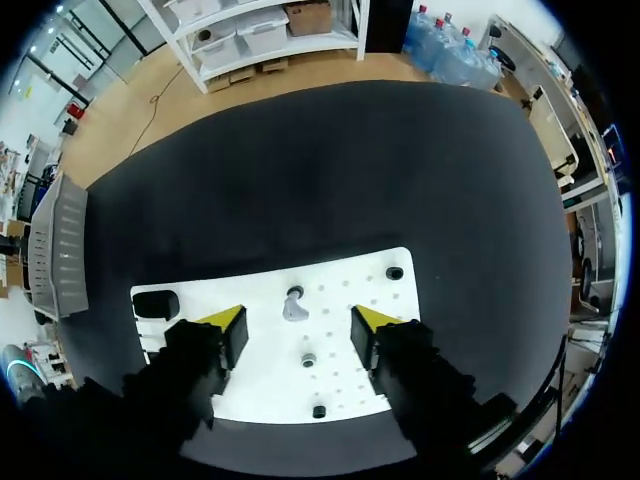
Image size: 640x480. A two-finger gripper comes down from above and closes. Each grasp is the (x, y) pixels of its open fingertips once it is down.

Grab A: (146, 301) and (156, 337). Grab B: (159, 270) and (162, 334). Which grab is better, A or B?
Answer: B

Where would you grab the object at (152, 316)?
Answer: [[157, 279], [162, 326]]

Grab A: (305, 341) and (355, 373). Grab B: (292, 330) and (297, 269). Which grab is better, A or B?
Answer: B

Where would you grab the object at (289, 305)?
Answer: [[274, 309], [319, 291]]

